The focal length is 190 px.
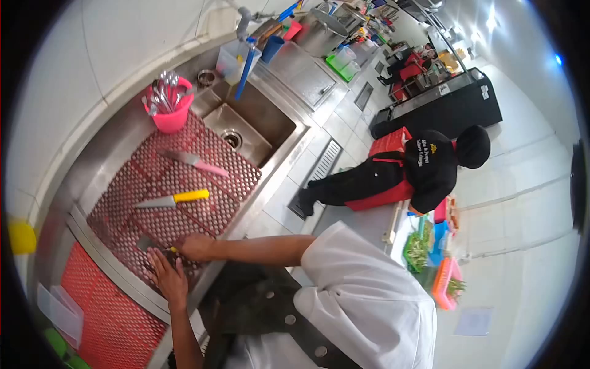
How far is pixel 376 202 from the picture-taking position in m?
1.096

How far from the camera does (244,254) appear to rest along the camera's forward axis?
0.424m

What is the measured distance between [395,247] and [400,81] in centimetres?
379.0

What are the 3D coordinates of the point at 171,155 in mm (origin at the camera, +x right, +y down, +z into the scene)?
(-421, -104, 528)

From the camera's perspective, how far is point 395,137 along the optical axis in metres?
2.070

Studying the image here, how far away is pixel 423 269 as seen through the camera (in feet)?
2.827

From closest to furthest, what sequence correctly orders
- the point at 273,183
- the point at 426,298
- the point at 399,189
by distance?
1. the point at 426,298
2. the point at 273,183
3. the point at 399,189

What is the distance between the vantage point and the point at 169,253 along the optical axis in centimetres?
47.6

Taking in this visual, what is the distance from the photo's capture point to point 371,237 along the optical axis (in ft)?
3.578

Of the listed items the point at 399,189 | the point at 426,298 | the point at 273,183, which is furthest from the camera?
the point at 399,189

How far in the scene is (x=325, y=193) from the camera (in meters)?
1.469

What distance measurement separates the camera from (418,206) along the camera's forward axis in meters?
0.846

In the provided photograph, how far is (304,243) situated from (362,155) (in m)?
2.135

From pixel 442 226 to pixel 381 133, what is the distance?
5.546ft

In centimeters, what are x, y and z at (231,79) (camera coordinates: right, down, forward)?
(-27.1, -43.9, 65.8)

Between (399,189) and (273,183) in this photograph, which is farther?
(399,189)

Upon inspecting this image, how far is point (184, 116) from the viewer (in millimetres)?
500

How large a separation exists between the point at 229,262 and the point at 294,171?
120.2 cm

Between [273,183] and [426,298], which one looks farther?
[273,183]

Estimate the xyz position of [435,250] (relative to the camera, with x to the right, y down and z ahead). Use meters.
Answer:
(1.011, 0.465, 1.049)

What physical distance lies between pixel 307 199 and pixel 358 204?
0.565m

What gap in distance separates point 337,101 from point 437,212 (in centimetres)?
119.0
